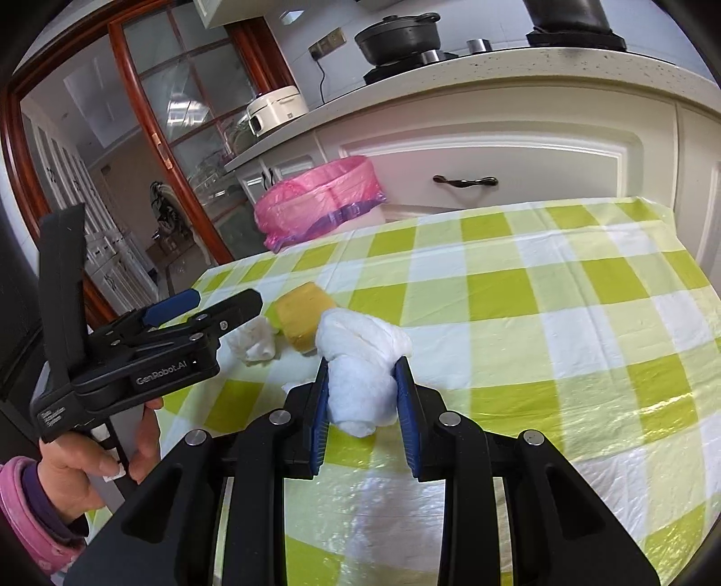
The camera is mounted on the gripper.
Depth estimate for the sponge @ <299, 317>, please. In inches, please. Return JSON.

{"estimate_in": 9.1}

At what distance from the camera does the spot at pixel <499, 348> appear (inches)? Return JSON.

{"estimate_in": 6.8}

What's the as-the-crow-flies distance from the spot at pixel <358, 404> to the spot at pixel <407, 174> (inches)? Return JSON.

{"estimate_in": 20.6}

